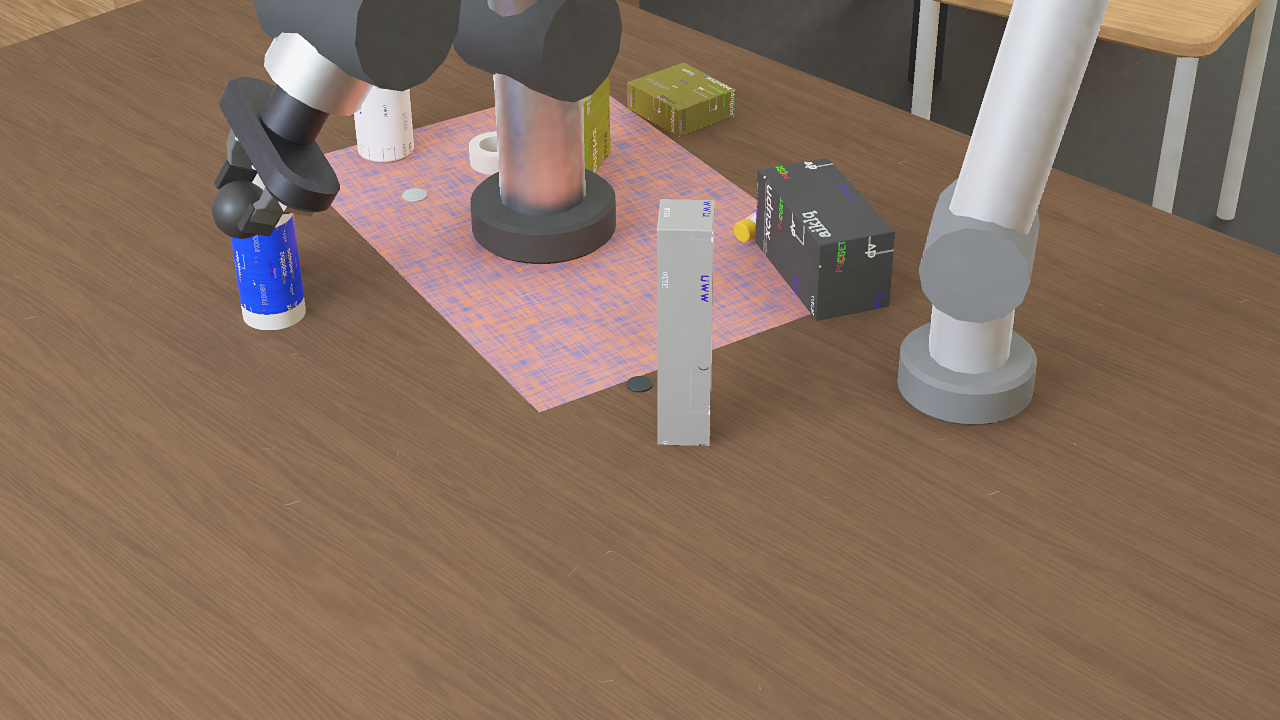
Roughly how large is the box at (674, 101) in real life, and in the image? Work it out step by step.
Actual size: about 9.0 cm
Endpoints: (638, 114), (725, 84)
Apparent size = sqrt((725 - 638)^2 + (114 - 84)^2) = 92 px
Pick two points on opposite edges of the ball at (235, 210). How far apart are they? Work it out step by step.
Actual size: about 4.1 cm
Endpoints: (231, 236), (240, 180)
Apparent size = sqrt((240 - 231)^2 + (236 - 180)^2) = 57 px
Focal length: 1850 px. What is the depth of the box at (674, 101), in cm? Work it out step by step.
Distance from the camera = focal length * actual size / apparent size = 1850 * 9.0 / 92 = 181.0 cm
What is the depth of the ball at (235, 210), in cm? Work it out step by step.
Distance from the camera = focal length * actual size / apparent size = 1850 * 4.1 / 57 = 133.1 cm
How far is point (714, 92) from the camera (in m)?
1.797
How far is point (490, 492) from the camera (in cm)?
132.8
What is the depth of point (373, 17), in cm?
122.3
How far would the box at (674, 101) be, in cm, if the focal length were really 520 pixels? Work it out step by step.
Distance from the camera = focal length * actual size / apparent size = 520 * 9.0 / 92 = 50.9 cm
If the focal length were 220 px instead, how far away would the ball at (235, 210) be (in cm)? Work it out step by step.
Distance from the camera = focal length * actual size / apparent size = 220 * 4.1 / 57 = 15.8 cm
